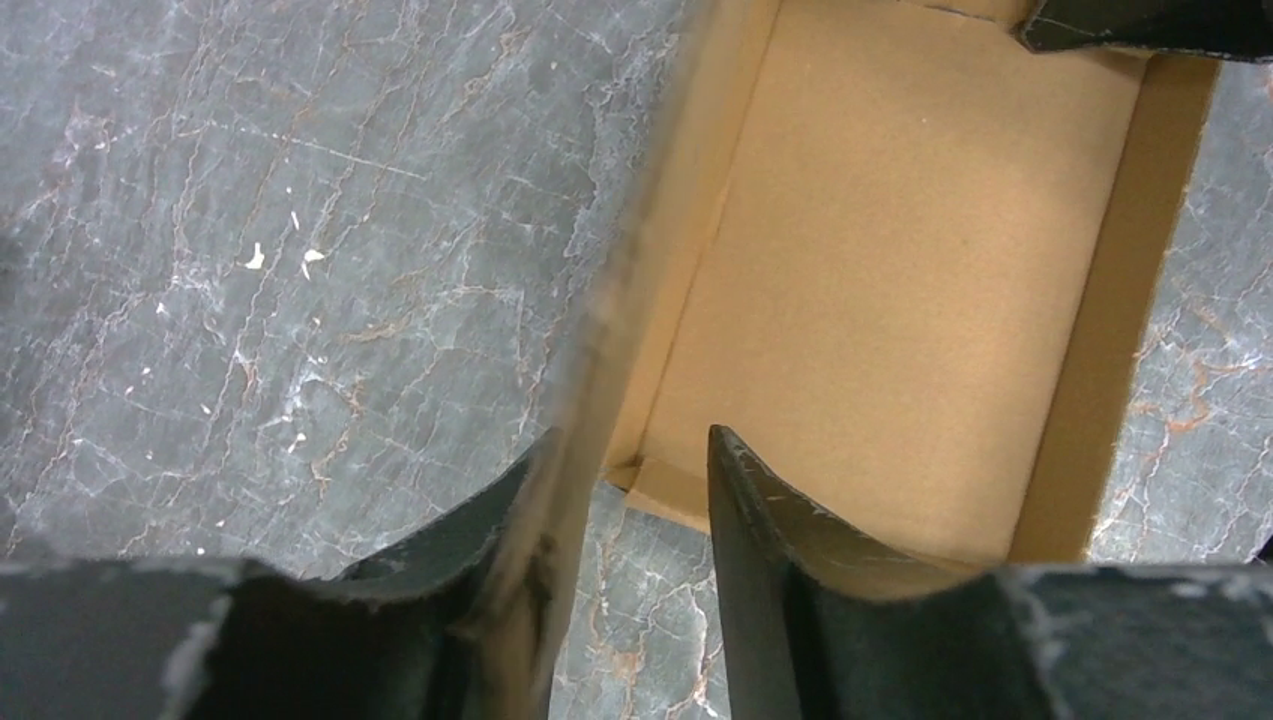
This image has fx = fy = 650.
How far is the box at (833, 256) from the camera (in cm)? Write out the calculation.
Physical size ~ 17.2 cm
Edges: (642, 204), (1138, 340)
Size in pixels = sqrt((1138 - 642)**2 + (340 - 204)**2) = 514 px
Distance = focal length * physical size / size in pixels = 650 * 17.2 / 514 = 21.8 cm
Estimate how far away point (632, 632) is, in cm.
23.1
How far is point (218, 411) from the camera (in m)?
0.26
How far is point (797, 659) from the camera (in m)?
0.06
